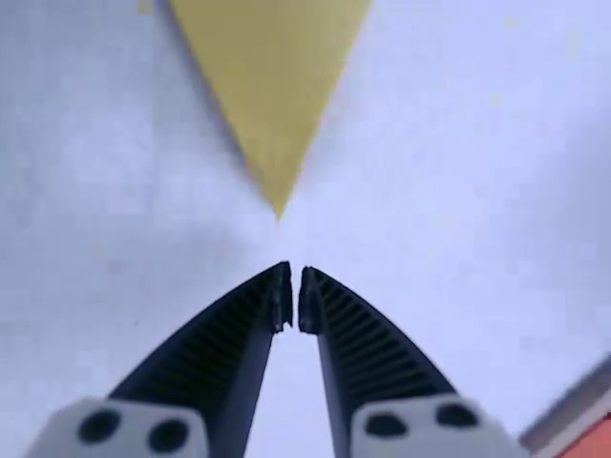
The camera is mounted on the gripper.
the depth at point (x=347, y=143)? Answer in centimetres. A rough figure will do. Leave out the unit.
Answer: 14
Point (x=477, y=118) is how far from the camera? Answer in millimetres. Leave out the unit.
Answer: 135
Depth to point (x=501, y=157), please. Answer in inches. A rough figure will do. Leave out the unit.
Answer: 6
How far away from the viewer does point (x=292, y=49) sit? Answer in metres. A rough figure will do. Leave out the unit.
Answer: 0.13
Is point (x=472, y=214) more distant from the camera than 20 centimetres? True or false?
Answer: False
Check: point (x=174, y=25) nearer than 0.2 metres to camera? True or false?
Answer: True
